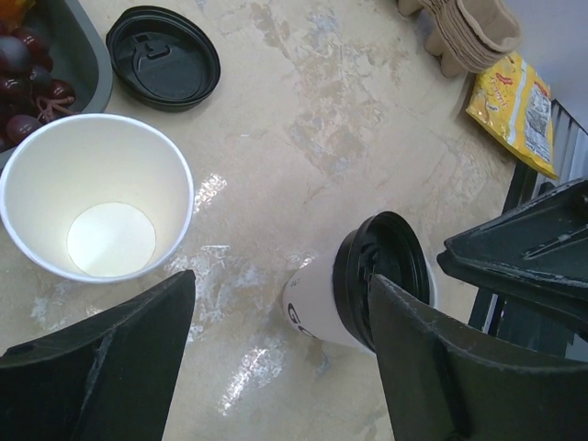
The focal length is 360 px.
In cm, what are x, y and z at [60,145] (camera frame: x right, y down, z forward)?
(-12.7, -4.1, 18.8)

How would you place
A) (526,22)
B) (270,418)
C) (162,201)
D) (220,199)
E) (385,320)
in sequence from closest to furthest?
1. (385,320)
2. (162,201)
3. (270,418)
4. (220,199)
5. (526,22)

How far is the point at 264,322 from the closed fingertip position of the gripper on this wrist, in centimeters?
17.3

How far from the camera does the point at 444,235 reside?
0.43 m

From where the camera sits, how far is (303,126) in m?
0.38

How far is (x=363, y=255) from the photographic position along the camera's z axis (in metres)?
0.22

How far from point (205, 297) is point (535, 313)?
0.41 meters

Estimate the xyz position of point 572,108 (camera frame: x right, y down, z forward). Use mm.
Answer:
(487, -204, 631)

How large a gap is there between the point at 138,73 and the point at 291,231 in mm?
191

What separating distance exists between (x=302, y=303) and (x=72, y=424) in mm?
210

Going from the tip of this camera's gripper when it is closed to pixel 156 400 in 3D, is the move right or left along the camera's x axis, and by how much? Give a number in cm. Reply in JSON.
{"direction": "left", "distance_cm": 3.6}

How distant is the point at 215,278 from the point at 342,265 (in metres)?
0.13

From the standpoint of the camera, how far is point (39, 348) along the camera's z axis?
0.07 meters

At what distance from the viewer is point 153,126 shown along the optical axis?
12.33 inches

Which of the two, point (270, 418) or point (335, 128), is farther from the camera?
point (335, 128)

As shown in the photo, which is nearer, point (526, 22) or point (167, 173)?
point (167, 173)

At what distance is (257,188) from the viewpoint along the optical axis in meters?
0.34

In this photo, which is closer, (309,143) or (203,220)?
(203,220)

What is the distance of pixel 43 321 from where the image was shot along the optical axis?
242 mm

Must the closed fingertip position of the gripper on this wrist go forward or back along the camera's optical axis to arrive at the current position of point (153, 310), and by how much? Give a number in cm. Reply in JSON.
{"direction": "back", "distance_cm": 4.3}

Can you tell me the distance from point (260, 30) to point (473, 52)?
0.28 metres

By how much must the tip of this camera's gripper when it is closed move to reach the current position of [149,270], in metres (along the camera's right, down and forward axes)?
(-0.067, -0.001, 0.031)

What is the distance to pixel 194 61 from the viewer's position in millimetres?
331

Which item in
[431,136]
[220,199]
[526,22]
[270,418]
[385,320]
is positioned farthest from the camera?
[526,22]

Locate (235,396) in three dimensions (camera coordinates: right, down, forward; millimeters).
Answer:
(-51, 137, 282)

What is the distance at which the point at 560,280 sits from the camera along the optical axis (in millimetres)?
167

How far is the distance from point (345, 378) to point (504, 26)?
1.650 feet
